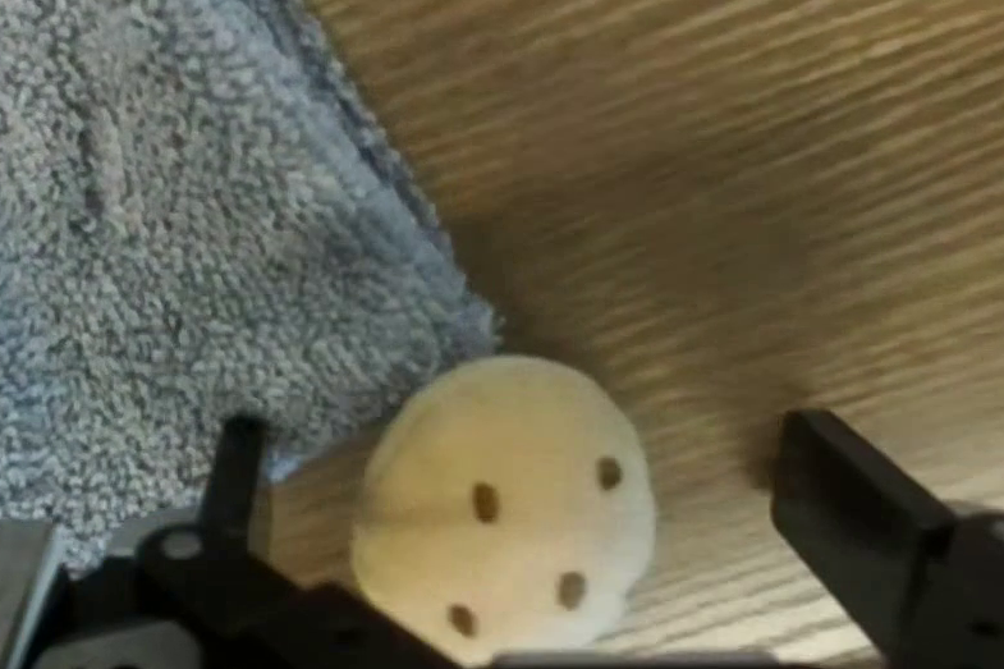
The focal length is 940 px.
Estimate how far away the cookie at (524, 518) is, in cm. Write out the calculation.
Actual size ≈ 4.9 cm
Endpoints: (375, 449), (645, 575)
Size in the image = √((645 − 375)² + (575 − 449)²) = 298 px
Distance = focal length × actual size ÷ size in the image = 940 × 4.9 ÷ 298 = 15.5 cm
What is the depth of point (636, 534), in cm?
15.3
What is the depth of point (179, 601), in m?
0.104
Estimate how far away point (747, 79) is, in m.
0.146
